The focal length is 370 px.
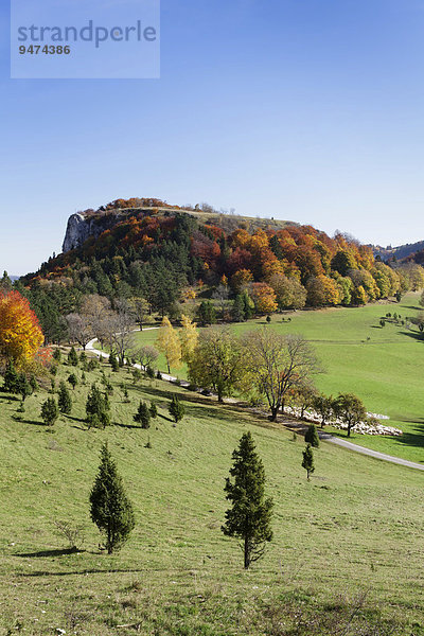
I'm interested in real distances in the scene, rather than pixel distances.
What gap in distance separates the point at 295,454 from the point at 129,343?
46.1 metres

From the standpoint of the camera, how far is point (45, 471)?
25.7 meters

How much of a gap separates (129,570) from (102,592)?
9.18ft

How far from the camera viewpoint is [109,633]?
10266 mm

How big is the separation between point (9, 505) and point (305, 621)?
17549 millimetres

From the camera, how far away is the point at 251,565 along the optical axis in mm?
17000

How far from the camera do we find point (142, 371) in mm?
70875

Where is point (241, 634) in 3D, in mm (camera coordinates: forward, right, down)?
(10422, 828, 8992)

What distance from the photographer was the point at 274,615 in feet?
37.4

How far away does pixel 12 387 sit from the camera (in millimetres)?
35906

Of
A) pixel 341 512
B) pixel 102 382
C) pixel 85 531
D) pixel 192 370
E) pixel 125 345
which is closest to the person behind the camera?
pixel 85 531

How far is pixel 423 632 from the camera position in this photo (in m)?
10.3

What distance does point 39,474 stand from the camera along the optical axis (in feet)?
82.4

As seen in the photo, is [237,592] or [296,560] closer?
[237,592]

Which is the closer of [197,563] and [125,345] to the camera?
[197,563]

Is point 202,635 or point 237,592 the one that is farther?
point 237,592

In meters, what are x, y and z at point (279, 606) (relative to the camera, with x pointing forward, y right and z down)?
(11.90, 2.18, 9.37)

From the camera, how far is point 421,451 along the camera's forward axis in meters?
45.4

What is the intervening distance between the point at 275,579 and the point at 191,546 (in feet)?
18.9

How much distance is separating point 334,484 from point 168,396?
91.4 feet

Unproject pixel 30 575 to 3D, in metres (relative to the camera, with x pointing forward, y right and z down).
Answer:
(14.15, -7.01, 9.92)

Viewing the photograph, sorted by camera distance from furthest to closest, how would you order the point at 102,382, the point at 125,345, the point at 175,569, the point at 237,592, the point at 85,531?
the point at 125,345 > the point at 102,382 > the point at 85,531 > the point at 175,569 > the point at 237,592

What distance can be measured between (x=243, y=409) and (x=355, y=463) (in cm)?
2048
